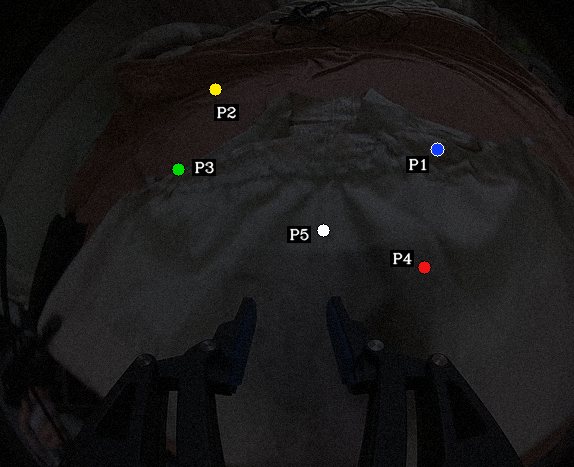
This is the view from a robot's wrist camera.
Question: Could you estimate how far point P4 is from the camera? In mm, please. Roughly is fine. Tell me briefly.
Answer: Close to 139 millimeters.

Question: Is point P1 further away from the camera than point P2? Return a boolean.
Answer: False

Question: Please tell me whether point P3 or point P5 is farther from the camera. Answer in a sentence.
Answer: Point P3 lies farther out.

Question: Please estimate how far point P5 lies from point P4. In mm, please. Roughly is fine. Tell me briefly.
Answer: Around 89 millimeters, point to point.

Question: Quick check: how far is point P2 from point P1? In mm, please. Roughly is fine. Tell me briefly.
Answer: Around 544 millimeters.

